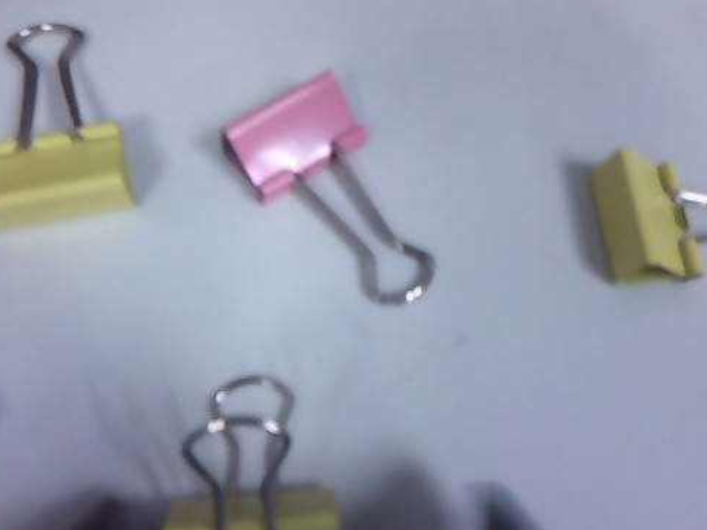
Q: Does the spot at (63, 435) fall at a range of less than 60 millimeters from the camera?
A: no
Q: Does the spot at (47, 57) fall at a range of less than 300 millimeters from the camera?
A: yes
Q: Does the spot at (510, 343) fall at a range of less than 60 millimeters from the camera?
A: no
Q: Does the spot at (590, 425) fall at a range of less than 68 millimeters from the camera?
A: no
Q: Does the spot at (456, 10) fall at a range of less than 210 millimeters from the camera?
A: yes
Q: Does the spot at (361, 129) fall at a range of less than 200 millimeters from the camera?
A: yes
